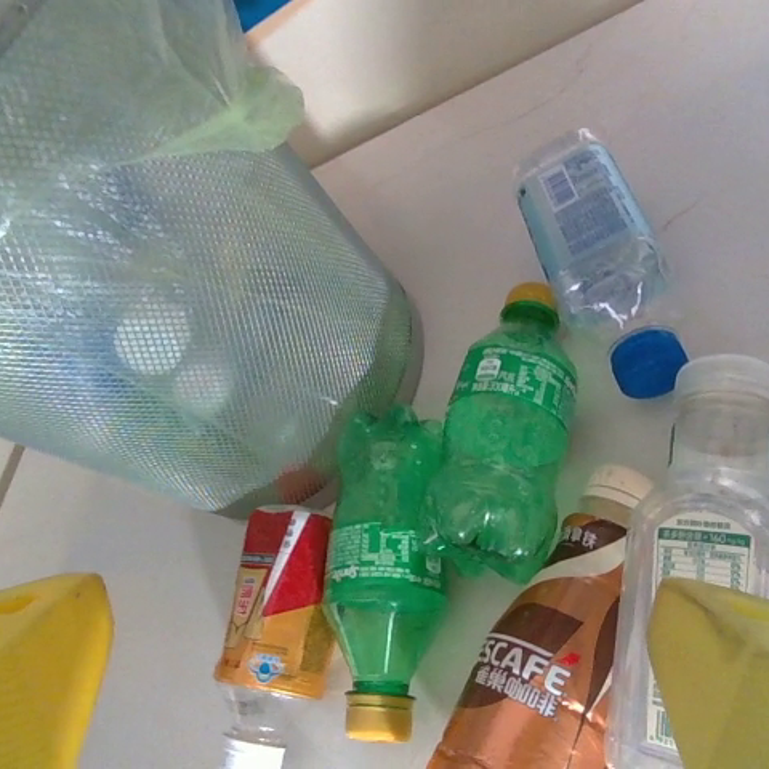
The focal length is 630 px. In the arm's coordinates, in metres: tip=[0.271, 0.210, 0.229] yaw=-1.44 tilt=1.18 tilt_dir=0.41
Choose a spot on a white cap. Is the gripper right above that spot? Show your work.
White cap: at (729, 380)
Where the gripper would land: (653, 731)
Gap right in the picture ≈ 0.057 m
Gap up in the picture ≈ 0.124 m
Picture right, in the arm's axes = (cos(yaw), sin(yaw)) = (cos(-1.44), sin(-1.44)) = (0.130, -0.991)
Picture up, in the arm's axes = (-sin(yaw), cos(yaw)) = (0.991, 0.130)
Move = gap right * picture right + gap up * picture up = 0.057 * (0.130, -0.991) + 0.124 * (0.991, 0.130) = (0.130, -0.040) m
New position = tip + move = (0.271, 0.210) + (0.130, -0.040) = (0.401, 0.170) m
Distance to move = sqrt(0.130^2 + (-0.040)^2) = 0.136 m
Lined up (within 0.02 m)? 0.136 >= 0.02, so no
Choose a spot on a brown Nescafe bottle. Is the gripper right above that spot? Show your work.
Brown Nescafe bottle: at (535, 664)
Where the gripper would land: (653, 731)
Gap right in the picture ≈ -0.036 m
Gap up in the picture ≈ 0.025 m
Picture right, in the arm's axes = (cos(yaw), sin(yaw)) = (cos(-1.44), sin(-1.44)) = (0.130, -0.991)
Picture up, in the arm's axes = (-sin(yaw), cos(yaw)) = (0.991, 0.130)
Move = gap right * picture right + gap up * picture up = -0.036 * (0.130, -0.991) + 0.025 * (0.991, 0.130) = (0.020, 0.039) m
New position = tip + move = (0.271, 0.210) + (0.020, 0.039) = (0.291, 0.249) m
Distance to move = sqrt(0.020^2 + 0.039^2) = 0.044 m
Lined up (within 0.02 m)? 0.044 >= 0.02, so no
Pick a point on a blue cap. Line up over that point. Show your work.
Blue cap: at (648, 364)
Where the gripper would land: (653, 731)
Gap right in the picture ≈ 0.029 m
Gap up in the picture ≈ 0.149 m
Picture right, in the arm's axes = (cos(yaw), sin(yaw)) = (cos(-1.44), sin(-1.44)) = (0.130, -0.991)
Picture up, in the arm's axes = (-sin(yaw), cos(yaw)) = (0.991, 0.130)
Move = gap right * picture right + gap up * picture up = 0.029 * (0.130, -0.991) + 0.149 * (0.991, 0.130) = (0.151, -0.009) m
New position = tip + move = (0.271, 0.210) + (0.151, -0.009) = (0.422, 0.201) m
Distance to move = sqrt(0.151^2 + (-0.009)^2) = 0.151 m
Already lined up (within 0.02 m)? 0.151 >= 0.02, so no
